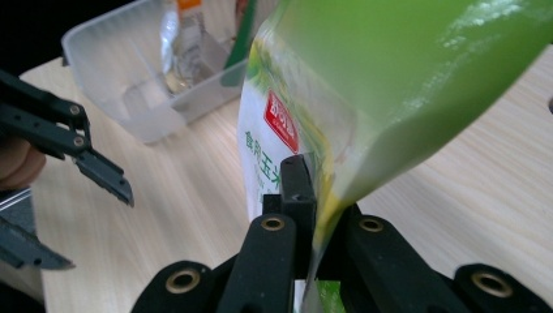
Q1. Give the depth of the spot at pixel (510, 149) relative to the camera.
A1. 0.271 m

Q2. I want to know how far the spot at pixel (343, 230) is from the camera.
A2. 0.077 m

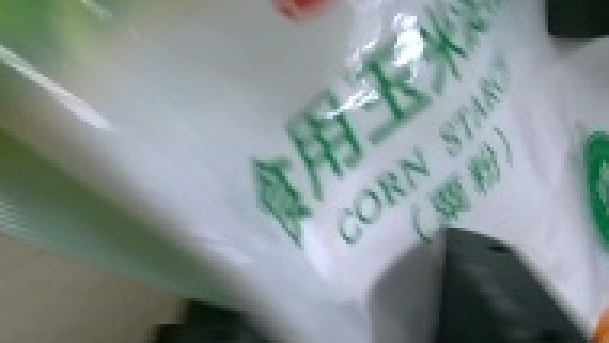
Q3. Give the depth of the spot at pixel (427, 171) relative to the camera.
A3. 0.096 m

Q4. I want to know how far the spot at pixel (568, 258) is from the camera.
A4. 0.117 m

